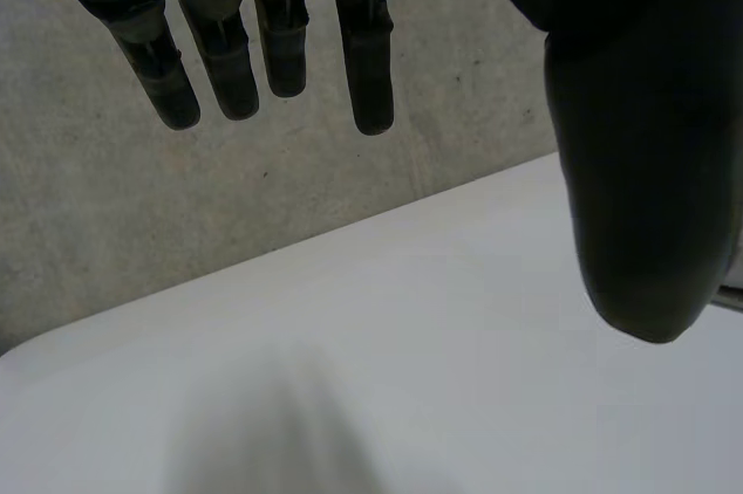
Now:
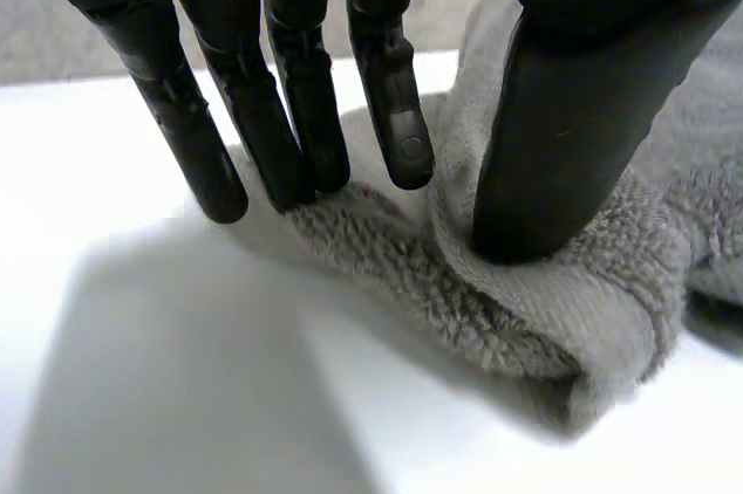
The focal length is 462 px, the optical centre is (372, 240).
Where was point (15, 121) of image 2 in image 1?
[274, 296]
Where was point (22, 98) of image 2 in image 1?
[260, 275]
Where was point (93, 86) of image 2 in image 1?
[300, 251]
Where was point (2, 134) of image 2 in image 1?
[276, 310]
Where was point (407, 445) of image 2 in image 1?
out of view
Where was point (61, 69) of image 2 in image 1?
[268, 242]
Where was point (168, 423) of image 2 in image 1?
out of view
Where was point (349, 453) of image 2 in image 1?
out of view
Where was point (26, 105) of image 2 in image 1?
[269, 281]
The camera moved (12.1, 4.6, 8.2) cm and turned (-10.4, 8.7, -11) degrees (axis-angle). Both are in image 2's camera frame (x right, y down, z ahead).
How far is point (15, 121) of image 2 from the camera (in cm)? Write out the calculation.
Match in image 1: (274, 296)
Lens distortion: small
Corrected for the turn = (274, 296) rotated by (10.4, -8.7, 11) degrees = (197, 185)
Disparity in x = 197 - 15 = 182 px
Pixels from centre = 197 - 372 = -175 px
Depth = (focal length * move right - pixels from centre * move ahead) / disparity = (462 * 12.1 - (-175) * 8.2) / 182 = (5590.2 - (-1435)) / 182 = 7025.2 / 182 = 38.6 cm
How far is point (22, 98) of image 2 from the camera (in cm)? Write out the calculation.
Match in image 1: (260, 275)
Lens distortion: small
Corrected for the turn = (260, 275) rotated by (10.4, -8.7, 11) degrees = (185, 160)
Disparity in x = 185 - 22 = 163 px
Pixels from centre = 185 - 372 = -187 px
Depth = (focal length * move right - pixels from centre * move ahead) / disparity = (462 * 12.1 - (-187) * 8.2) / 163 = (5590.2 - (-1533.4)) / 163 = 7123.6 / 163 = 43.7 cm
